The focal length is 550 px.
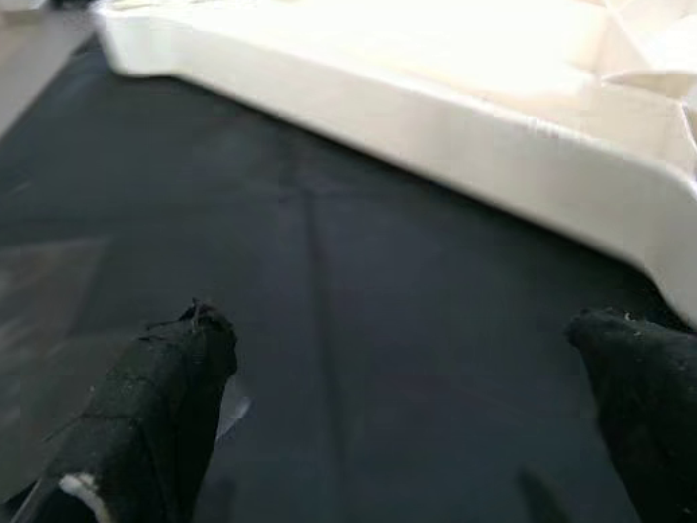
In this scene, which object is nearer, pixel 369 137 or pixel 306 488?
pixel 306 488

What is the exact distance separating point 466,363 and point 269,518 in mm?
75

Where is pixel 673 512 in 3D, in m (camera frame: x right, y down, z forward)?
(0.043, 0.033, 0.071)

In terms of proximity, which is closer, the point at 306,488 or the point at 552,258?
the point at 306,488

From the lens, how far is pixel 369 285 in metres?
0.20

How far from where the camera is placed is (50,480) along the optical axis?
5.8 cm

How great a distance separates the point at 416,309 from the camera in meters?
0.19

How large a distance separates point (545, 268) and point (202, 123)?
19.9cm

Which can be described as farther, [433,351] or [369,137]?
[369,137]

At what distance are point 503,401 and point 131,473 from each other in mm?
121

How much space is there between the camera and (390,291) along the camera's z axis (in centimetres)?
20.0

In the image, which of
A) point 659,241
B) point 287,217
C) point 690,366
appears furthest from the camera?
point 287,217

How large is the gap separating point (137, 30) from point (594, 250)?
27.5 centimetres

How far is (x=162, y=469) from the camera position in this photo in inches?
2.78

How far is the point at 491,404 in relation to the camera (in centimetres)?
16.0

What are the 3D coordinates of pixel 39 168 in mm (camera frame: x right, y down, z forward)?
(-149, -45, 269)

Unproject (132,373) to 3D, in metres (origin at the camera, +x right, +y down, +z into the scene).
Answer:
(-0.029, 0.015, 0.074)

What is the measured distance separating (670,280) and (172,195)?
0.659ft

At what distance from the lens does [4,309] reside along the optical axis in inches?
7.85

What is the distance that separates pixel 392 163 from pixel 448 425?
144mm

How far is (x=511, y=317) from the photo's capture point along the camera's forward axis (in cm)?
18.8

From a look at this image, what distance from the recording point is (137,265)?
21.5cm

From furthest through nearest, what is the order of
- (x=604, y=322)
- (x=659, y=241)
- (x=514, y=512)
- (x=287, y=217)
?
(x=287, y=217) > (x=659, y=241) > (x=514, y=512) > (x=604, y=322)
